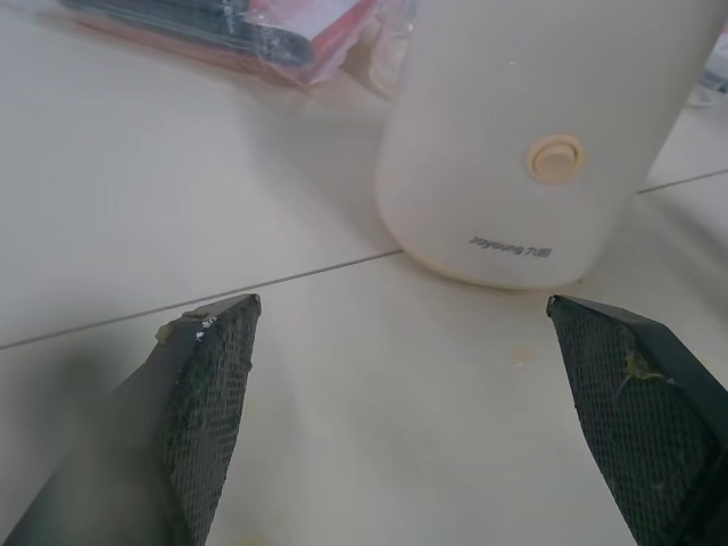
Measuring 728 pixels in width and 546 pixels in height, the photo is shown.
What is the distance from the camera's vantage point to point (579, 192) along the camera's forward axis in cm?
19.0

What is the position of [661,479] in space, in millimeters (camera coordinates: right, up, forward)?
(44, -30, 65)

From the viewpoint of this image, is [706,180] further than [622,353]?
Yes

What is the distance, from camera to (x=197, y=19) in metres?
0.333

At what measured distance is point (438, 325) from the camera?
0.216m

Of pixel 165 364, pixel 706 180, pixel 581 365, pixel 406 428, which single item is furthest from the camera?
pixel 706 180

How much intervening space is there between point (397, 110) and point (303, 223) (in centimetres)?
8.1

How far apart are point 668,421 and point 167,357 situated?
0.073m

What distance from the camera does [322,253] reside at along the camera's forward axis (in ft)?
0.793

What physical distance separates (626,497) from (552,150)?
13.8 centimetres

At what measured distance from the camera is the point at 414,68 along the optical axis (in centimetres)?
19.3

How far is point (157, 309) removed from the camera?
0.674ft

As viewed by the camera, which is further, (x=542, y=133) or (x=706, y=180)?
(x=706, y=180)

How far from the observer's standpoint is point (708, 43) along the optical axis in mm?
161

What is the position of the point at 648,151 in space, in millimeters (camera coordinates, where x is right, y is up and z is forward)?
(120, 51, 186)

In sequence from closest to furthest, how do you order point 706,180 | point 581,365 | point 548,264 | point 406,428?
point 581,365 < point 406,428 < point 548,264 < point 706,180

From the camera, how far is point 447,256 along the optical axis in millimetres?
223

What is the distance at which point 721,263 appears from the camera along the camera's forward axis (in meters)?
0.273

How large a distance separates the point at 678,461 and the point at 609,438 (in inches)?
0.63

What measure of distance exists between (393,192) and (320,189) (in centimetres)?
6.6

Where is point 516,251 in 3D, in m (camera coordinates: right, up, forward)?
(0.074, 0.011, 0.213)

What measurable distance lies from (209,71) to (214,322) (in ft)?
1.125

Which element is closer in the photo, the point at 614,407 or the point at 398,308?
the point at 614,407
